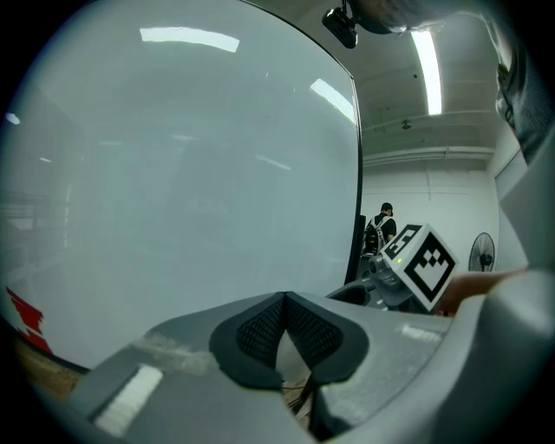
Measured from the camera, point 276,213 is 17.8 cm away.
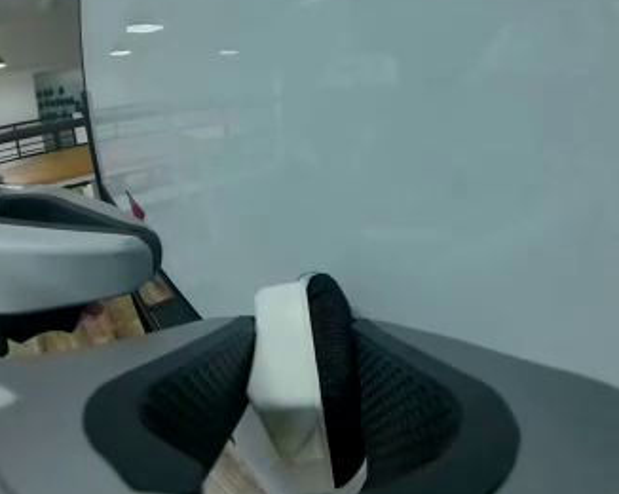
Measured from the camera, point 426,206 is 9.8 cm away.
